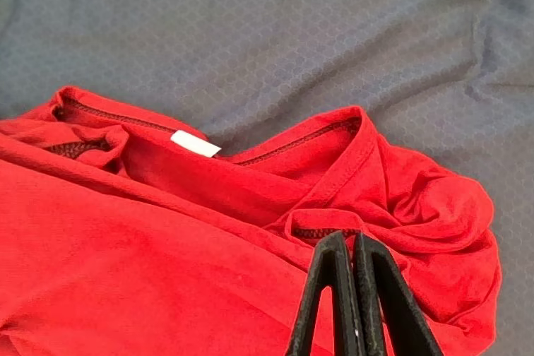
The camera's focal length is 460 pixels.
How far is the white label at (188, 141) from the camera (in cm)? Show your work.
Physical size ~ 3.0 cm
Endpoints: (172, 134), (215, 153)
Size in the image = sqrt((215 - 172)**2 + (153 - 134)**2) = 47 px
Distance from the camera = focal length * physical size / size in the image = 460 * 3.0 / 47 = 29.4 cm
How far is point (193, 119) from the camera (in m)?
0.325
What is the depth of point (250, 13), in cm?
33.2
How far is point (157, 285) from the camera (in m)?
0.280
